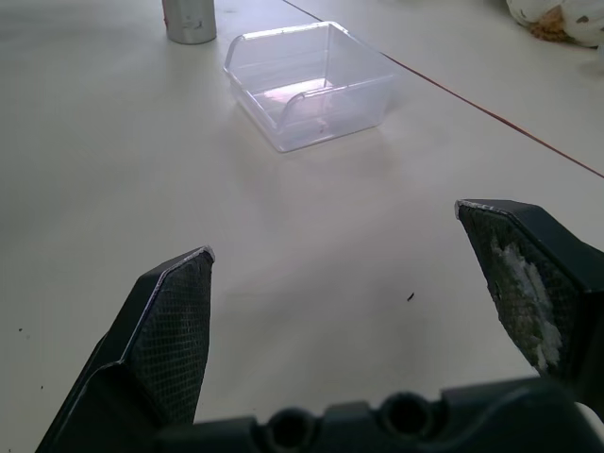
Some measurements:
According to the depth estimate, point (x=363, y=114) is 234 mm from the camera.
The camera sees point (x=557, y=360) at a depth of 63 mm.
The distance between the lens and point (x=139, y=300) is 70 mm.
